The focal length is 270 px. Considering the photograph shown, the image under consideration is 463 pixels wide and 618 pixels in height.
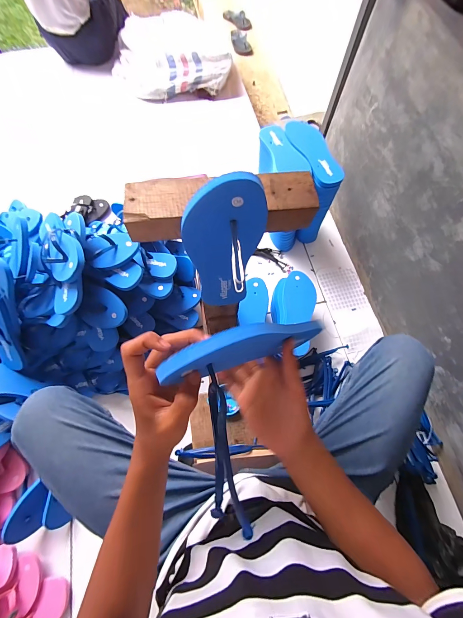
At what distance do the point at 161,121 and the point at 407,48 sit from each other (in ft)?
3.195

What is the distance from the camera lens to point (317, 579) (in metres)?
0.233

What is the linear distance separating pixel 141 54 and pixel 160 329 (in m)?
1.207

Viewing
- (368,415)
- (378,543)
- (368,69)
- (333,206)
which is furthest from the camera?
(333,206)

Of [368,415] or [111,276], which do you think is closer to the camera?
[368,415]

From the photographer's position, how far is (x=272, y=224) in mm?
311

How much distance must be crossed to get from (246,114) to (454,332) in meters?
1.197

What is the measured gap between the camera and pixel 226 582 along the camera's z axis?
0.241 metres

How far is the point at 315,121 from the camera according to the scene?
105.0 cm

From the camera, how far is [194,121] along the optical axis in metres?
1.234

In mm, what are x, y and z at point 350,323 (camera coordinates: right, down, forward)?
(365, 44, 835)

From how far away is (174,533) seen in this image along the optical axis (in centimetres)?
42.0

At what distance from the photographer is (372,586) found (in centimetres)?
24.3

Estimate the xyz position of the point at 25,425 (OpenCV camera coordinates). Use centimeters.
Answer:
(-31.0, 17.5, 40.9)

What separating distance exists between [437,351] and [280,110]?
4.482ft

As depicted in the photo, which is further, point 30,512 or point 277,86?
point 277,86

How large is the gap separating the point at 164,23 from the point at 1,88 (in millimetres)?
808

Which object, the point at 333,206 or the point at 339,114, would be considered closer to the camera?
the point at 339,114

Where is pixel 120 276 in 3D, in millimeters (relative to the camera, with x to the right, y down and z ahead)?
(-260, -76, 639)

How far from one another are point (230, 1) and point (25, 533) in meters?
2.838

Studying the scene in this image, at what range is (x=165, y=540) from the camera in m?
0.415

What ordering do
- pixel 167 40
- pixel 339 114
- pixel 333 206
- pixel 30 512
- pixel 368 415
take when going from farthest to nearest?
pixel 167 40
pixel 333 206
pixel 339 114
pixel 30 512
pixel 368 415

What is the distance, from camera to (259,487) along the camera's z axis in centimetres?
40.8
